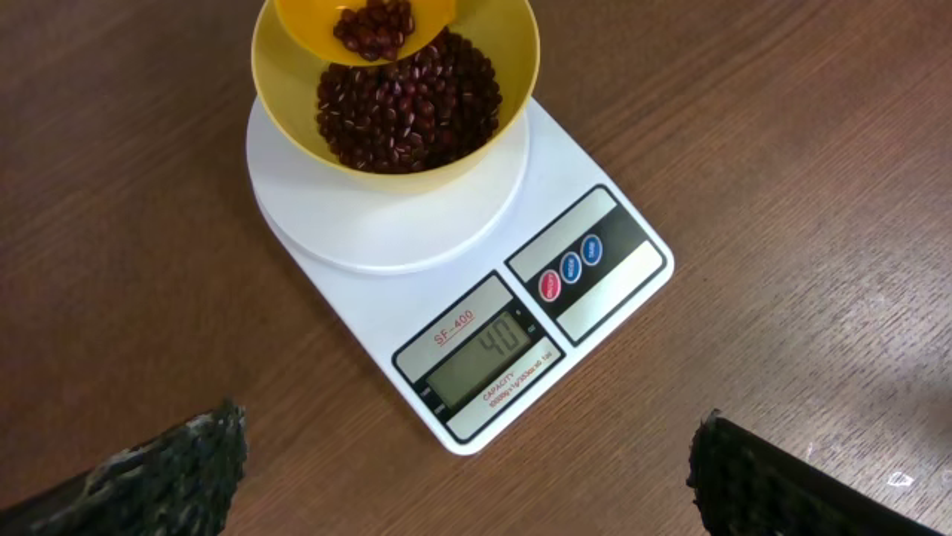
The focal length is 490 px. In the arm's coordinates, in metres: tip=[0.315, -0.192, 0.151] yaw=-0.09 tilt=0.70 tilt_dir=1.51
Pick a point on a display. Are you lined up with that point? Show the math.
Display: pixel (500, 341)
Spot straight below the gripper: (480, 411)
Error right in the picture ≈ 0.009 m
Error up in the picture ≈ 0.033 m
Picture right, in the arm's axes = (cos(yaw), sin(yaw)) = (cos(-0.09), sin(-0.09)) = (0.996, -0.090)
Picture up, in the arm's axes = (-sin(yaw), cos(yaw)) = (0.090, 0.996)
Move = error right · picture right + error up · picture up = 0.009 · (0.996, -0.090) + 0.033 · (0.090, 0.996) = (0.012, 0.032) m
New position = tip + move = (0.315, -0.192) + (0.012, 0.032) = (0.327, -0.160) m
Distance to move = √(0.012² + 0.032²) = 0.034 m
Lined up (within 0.02 m)? 0.034 ≥ 0.02, so no
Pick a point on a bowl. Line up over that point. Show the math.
Bowl: pixel (494, 23)
Spot straight below the gripper: (480, 411)
Error right in the picture ≈ 0.005 m
Error up in the picture ≈ 0.178 m
Picture right, in the arm's axes = (cos(yaw), sin(yaw)) = (cos(-0.09), sin(-0.09)) = (0.996, -0.090)
Picture up, in the arm's axes = (-sin(yaw), cos(yaw)) = (0.090, 0.996)
Move = error right · picture right + error up · picture up = 0.005 · (0.996, -0.090) + 0.178 · (0.090, 0.996) = (0.021, 0.177) m
New position = tip + move = (0.315, -0.192) + (0.021, 0.177) = (0.336, -0.015) m
Distance to move = √(0.021² + 0.177²) = 0.178 m
Lined up to begin with (within 0.02 m)? 0.178 ≥ 0.02, so no
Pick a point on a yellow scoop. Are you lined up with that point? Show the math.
Yellow scoop: pixel (305, 21)
Spot straight below the gripper: (480, 411)
Error right in the picture ≈ -0.074 m
Error up in the picture ≈ 0.157 m
Picture right, in the arm's axes = (cos(yaw), sin(yaw)) = (cos(-0.09), sin(-0.09)) = (0.996, -0.090)
Picture up, in the arm's axes = (-sin(yaw), cos(yaw)) = (0.090, 0.996)
Move = error right · picture right + error up · picture up = -0.074 · (0.996, -0.090) + 0.157 · (0.090, 0.996) = (-0.060, 0.163) m
New position = tip + move = (0.315, -0.192) + (-0.060, 0.163) = (0.255, -0.029) m
Distance to move = √((-0.060)² + 0.163²) = 0.174 m
Lined up (within 0.02 m)? 0.174 ≥ 0.02, so no
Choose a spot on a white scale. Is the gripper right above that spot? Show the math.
White scale: pixel (484, 274)
Spot straight below the gripper: (480, 411)
Error right in the picture ≈ 0.001 m
Error up in the picture ≈ 0.066 m
Picture right, in the arm's axes = (cos(yaw), sin(yaw)) = (cos(-0.09), sin(-0.09)) = (0.996, -0.090)
Picture up, in the arm's axes = (-sin(yaw), cos(yaw)) = (0.090, 0.996)
Move = error right · picture right + error up · picture up = 0.001 · (0.996, -0.090) + 0.066 · (0.090, 0.996) = (0.007, 0.066) m
New position = tip + move = (0.315, -0.192) + (0.007, 0.066) = (0.322, -0.126) m
Distance to move = √(0.007² + 0.066²) = 0.066 m
Lined up (within 0.02 m)? 0.066 ≥ 0.02, so no
